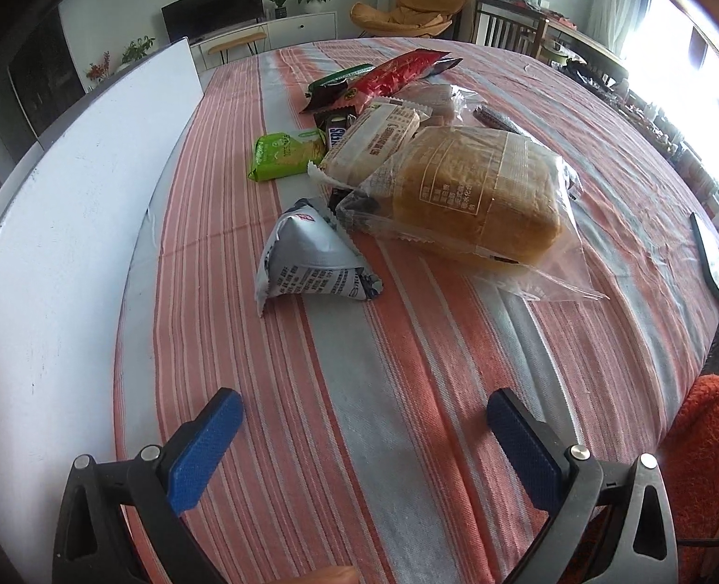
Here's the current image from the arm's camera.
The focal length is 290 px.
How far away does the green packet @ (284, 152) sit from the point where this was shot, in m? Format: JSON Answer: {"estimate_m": 0.190}
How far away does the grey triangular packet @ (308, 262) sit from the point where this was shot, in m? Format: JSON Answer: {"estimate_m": 0.111}
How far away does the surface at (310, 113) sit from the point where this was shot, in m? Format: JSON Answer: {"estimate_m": 0.240}
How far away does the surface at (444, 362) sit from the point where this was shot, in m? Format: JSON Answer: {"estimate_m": 0.124}
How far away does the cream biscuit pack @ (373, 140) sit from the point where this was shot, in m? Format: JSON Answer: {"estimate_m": 0.149}
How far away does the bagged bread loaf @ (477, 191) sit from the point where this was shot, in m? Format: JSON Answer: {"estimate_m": 0.109}
